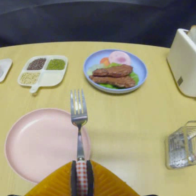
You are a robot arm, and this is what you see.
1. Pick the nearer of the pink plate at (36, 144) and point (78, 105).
point (78, 105)
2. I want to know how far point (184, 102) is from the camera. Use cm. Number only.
39.9
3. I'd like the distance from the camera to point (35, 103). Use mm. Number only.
386
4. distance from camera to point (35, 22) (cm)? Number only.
56.0
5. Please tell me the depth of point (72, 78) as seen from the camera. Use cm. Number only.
45.2
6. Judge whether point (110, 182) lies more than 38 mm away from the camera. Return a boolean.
True
